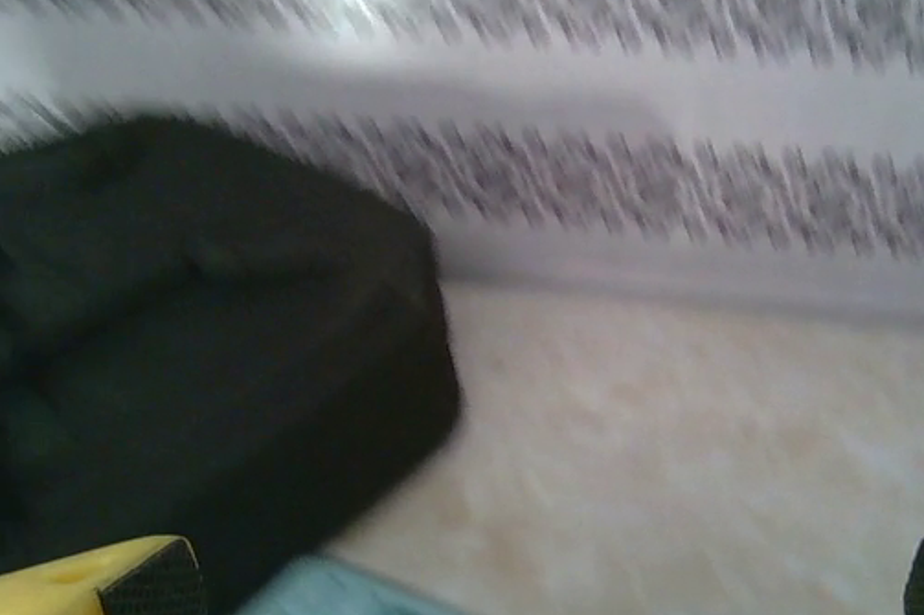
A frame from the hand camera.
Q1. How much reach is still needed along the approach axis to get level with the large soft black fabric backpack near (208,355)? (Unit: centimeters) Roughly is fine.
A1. 20cm

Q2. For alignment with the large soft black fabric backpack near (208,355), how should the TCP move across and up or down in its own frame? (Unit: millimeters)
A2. 146mm left, 81mm down

